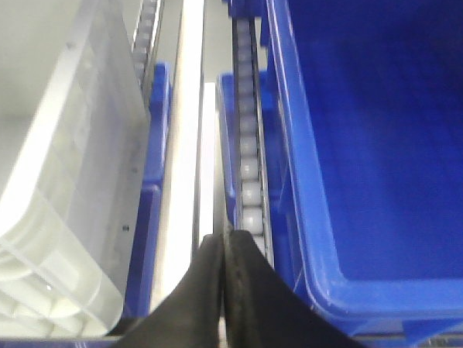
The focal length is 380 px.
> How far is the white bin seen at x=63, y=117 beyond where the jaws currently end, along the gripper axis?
12.8 cm
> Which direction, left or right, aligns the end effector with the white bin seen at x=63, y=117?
left
